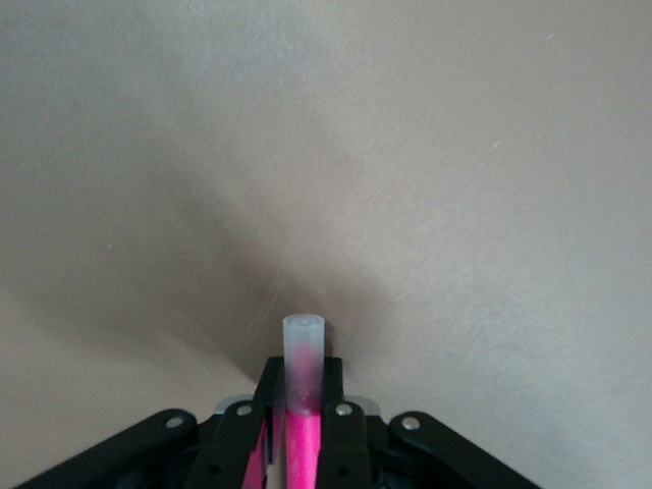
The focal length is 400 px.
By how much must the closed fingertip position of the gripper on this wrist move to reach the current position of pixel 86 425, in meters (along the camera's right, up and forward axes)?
(-0.094, -0.013, 0.003)

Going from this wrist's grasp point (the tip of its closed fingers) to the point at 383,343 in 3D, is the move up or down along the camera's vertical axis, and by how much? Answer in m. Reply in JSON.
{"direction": "up", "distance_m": 0.024}

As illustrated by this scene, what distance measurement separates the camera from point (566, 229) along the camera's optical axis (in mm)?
150

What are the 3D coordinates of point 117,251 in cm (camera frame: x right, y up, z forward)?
(-8.2, -0.1, 15.3)

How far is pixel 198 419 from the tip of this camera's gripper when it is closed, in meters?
0.047

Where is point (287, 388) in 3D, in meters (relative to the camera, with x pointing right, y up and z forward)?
(-0.016, -0.053, 0.149)

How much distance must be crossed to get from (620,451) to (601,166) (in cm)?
12.2

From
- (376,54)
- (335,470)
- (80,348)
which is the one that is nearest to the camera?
(335,470)

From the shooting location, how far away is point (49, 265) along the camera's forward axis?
0.507 feet

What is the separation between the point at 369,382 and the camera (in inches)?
6.41

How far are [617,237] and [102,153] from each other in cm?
19.8

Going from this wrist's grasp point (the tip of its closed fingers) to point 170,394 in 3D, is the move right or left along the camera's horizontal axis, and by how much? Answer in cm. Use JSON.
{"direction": "left", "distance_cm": 5.6}

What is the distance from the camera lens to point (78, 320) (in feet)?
0.521

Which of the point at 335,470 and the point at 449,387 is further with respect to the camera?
the point at 449,387

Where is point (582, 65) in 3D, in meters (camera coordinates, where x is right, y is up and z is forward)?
(0.090, 0.065, 0.139)

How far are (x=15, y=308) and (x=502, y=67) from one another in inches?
8.21

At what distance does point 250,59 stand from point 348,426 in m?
0.126

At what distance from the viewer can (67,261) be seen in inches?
6.07

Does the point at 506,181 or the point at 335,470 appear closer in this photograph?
the point at 335,470

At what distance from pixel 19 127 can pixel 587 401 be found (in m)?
0.248

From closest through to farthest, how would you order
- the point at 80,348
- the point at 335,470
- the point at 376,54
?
the point at 335,470
the point at 376,54
the point at 80,348

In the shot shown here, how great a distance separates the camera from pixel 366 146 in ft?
0.476

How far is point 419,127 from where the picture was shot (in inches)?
5.66

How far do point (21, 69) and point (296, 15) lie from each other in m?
0.101

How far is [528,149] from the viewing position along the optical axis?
0.145m

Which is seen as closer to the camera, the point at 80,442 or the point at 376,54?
the point at 376,54

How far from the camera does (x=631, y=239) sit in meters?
0.150
